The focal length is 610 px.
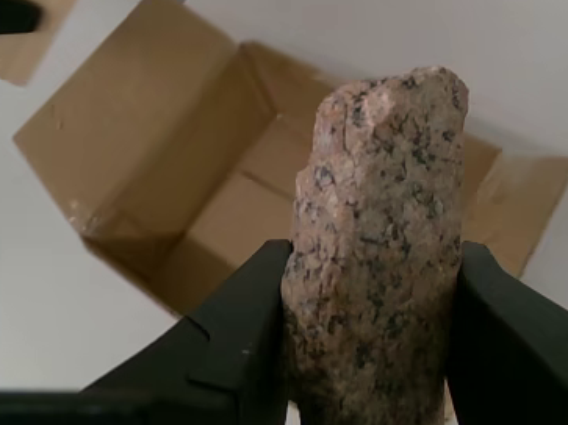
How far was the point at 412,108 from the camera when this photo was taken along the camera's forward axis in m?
0.081

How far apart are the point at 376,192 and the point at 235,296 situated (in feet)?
0.076

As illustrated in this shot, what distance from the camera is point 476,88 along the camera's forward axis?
20.57 inches

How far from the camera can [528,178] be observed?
1.093 ft

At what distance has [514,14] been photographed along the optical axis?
1.785 feet

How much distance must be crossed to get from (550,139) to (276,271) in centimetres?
45.4

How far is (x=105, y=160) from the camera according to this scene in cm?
44.7

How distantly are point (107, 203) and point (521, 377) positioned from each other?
0.419m

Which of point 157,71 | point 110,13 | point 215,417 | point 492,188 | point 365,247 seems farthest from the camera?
point 110,13

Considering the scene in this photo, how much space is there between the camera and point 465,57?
540 millimetres

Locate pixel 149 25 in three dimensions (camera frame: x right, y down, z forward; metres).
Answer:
(-0.100, -0.140, 0.451)

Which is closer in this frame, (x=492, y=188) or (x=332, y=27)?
(x=492, y=188)

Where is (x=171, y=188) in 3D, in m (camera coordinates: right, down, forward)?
(-0.091, -0.020, 0.504)

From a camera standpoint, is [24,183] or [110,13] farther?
[110,13]

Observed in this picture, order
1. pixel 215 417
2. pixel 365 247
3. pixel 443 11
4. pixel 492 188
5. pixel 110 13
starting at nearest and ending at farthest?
1. pixel 215 417
2. pixel 365 247
3. pixel 492 188
4. pixel 443 11
5. pixel 110 13

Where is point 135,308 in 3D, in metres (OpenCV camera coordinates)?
(-0.124, 0.080, 0.527)

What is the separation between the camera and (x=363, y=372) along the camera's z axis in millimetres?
80

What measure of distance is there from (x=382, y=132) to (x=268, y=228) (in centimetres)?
44.2

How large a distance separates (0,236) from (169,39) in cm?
28.0

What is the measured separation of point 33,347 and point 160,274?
0.126 meters

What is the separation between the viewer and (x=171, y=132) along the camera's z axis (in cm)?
47.5

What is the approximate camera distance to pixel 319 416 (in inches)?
3.26
